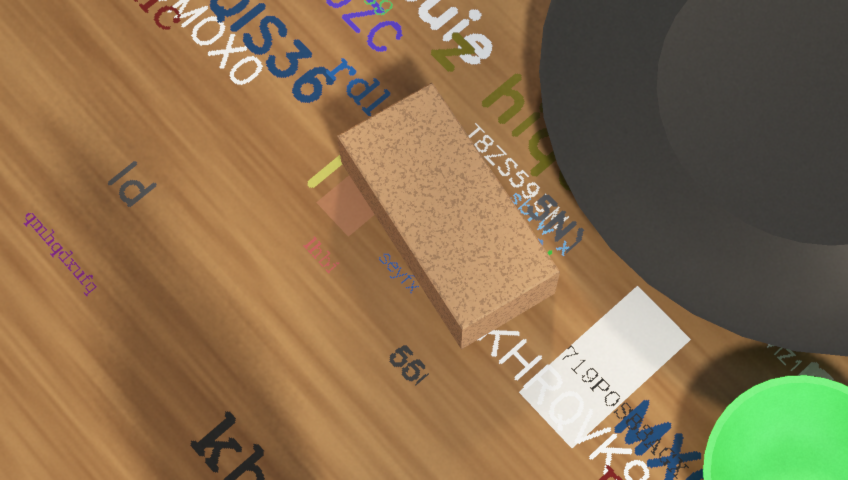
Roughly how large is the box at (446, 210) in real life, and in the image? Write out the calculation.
Actual size ≈ 10.6 cm
Endpoints: (382, 110), (514, 316)
Apparent size = √((514 - 382)² + (316 - 110)²) = 245 px
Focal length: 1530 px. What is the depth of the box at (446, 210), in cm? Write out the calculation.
Depth = focal length × actual size / apparent size = 1530 × 10.6 / 245 = 66.2 cm
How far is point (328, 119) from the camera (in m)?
0.699
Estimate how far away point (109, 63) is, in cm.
70.9
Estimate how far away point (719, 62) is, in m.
0.702
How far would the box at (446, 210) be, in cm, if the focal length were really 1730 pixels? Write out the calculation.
Depth = focal length × actual size / apparent size = 1730 × 10.6 / 245 = 74.8 cm
